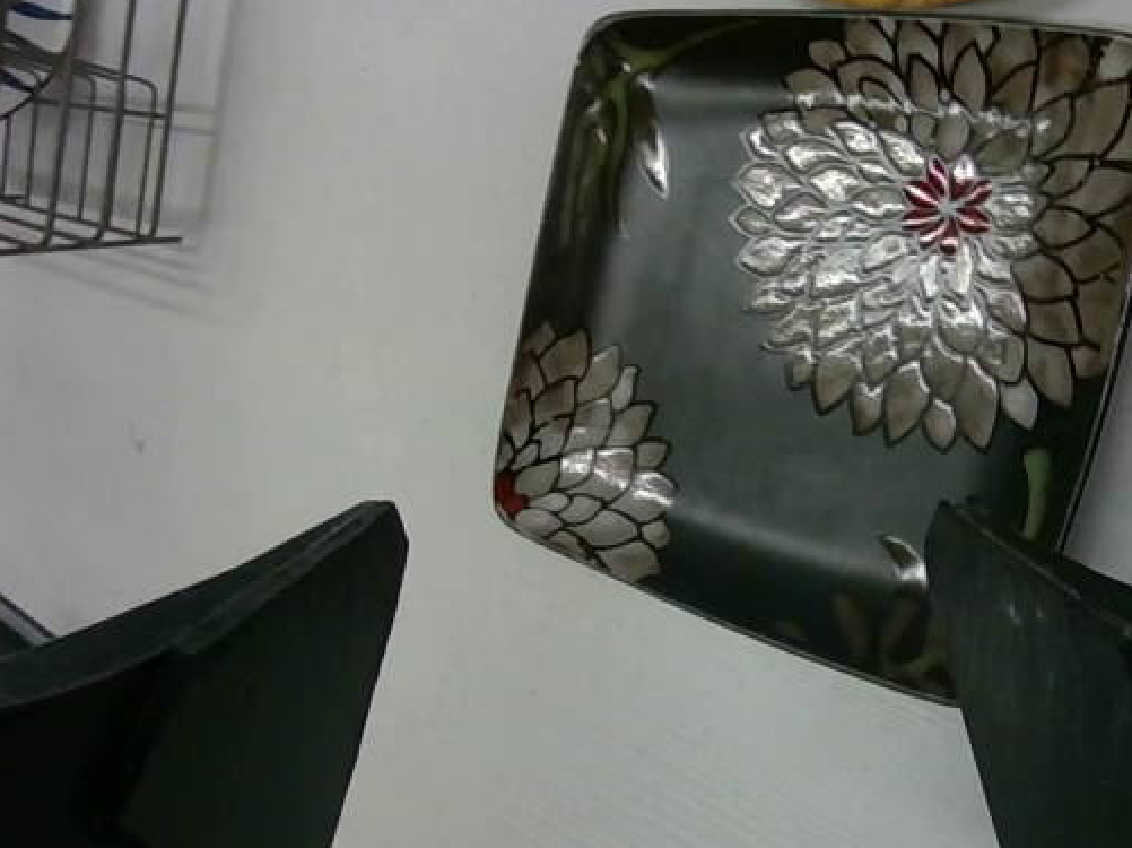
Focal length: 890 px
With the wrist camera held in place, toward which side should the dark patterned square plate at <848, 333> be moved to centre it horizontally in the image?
Left.

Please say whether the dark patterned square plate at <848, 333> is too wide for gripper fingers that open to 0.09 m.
Yep.

